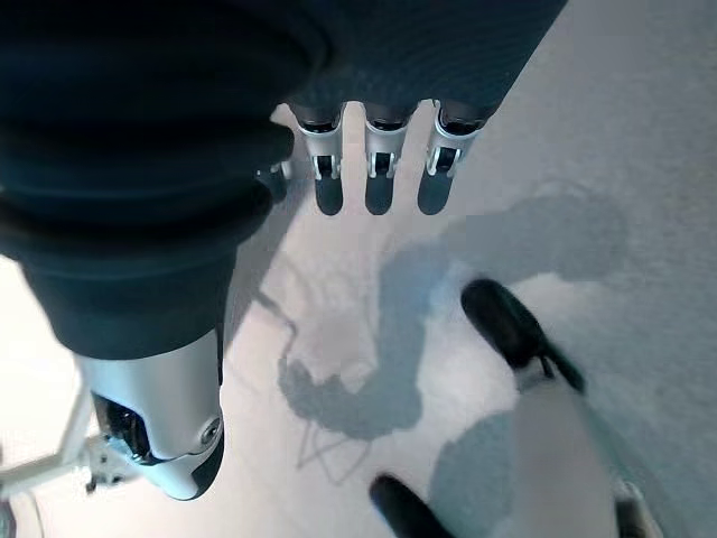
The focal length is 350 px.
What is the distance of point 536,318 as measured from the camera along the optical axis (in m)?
0.523

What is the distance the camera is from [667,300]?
0.457 m

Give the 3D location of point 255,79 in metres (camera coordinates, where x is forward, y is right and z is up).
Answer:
(0.063, -0.015, 0.036)

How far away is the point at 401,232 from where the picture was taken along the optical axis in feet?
2.014

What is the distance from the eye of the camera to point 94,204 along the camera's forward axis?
6.0cm

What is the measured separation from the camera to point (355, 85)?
0.279 ft

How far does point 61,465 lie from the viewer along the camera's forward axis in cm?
81.1

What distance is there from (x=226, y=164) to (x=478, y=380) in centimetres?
56.9

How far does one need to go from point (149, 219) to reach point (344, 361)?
61.7cm

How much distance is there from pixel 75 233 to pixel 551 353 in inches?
22.93

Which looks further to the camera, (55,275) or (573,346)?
(573,346)

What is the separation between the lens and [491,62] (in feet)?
0.265

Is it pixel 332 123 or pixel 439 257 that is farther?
pixel 439 257

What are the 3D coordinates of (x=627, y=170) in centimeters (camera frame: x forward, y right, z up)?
(47.7, 38.7, 15.5)

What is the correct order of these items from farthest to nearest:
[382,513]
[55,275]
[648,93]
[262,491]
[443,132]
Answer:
[262,491], [382,513], [648,93], [443,132], [55,275]

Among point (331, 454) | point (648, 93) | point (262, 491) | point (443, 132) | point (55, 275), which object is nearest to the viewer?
point (55, 275)

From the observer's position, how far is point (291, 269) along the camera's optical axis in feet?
2.367

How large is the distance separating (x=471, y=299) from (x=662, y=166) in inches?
11.60

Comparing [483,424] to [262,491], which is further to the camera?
[262,491]

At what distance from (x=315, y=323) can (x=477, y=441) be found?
13.46 inches

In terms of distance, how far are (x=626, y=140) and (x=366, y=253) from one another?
0.401 metres

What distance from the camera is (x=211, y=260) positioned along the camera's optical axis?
0.077 metres

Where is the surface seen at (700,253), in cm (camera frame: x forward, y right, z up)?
(44.1, 45.3, 4.1)
